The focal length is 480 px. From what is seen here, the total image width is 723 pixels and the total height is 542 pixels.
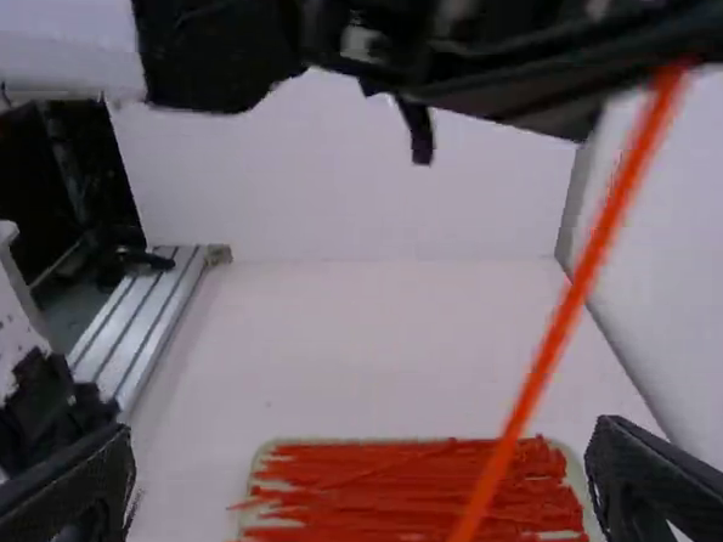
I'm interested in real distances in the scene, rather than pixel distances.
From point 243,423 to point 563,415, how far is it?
1.335ft

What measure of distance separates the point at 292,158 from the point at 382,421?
45.3 centimetres

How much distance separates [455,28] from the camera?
0.120m

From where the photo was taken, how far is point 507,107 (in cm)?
11.9

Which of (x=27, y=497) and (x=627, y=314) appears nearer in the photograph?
(x=27, y=497)

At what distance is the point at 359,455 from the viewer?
55.3cm

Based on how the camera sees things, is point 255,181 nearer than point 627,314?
No

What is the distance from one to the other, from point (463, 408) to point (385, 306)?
0.235 meters

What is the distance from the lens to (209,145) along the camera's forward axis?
2.595 feet

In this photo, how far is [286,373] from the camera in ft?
2.203

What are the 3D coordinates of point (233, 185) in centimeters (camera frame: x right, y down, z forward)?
(-22.2, -14.9, 83.1)

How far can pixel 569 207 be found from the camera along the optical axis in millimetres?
860

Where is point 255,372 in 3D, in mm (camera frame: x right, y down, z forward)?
(-150, 144, 674)

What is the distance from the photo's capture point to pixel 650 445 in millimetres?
77

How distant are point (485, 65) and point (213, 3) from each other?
0.449 ft

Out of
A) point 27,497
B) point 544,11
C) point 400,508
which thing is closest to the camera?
point 27,497

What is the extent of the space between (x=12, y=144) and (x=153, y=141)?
143.0 cm

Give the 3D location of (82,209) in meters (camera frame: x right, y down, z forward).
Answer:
(-1.227, -0.269, 2.077)

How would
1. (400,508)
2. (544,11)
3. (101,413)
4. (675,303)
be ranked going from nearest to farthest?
(544,11)
(400,508)
(101,413)
(675,303)

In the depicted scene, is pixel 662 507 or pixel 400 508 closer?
pixel 662 507

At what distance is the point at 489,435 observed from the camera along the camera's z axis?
1.906ft

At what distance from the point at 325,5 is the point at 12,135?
2.161 meters

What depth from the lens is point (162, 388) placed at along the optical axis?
0.650 m
